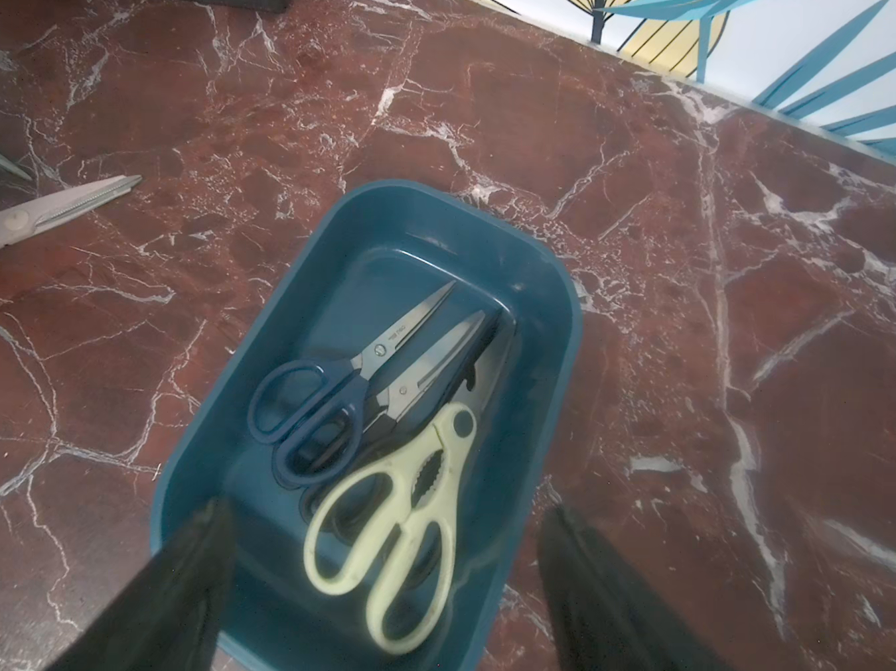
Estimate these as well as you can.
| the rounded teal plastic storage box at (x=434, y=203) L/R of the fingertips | right |
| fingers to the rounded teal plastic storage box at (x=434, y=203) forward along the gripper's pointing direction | 22 cm |
